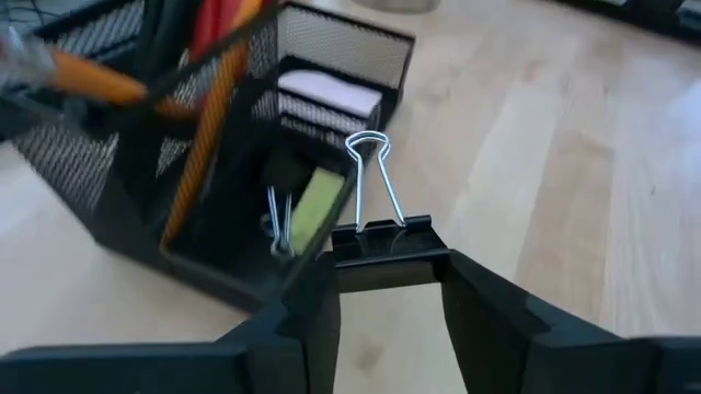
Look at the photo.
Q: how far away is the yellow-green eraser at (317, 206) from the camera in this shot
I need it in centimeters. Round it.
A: Depth: 20 centimeters.
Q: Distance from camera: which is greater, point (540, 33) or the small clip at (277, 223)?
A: Probably point (540, 33).
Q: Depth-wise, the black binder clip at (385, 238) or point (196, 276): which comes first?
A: The black binder clip at (385, 238), I think.
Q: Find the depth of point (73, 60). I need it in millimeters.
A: Maybe 82 millimeters.
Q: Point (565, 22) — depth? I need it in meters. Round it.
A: Its depth is about 0.43 meters.
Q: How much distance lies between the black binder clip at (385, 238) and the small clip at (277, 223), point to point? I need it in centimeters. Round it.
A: Around 9 centimeters, point to point.
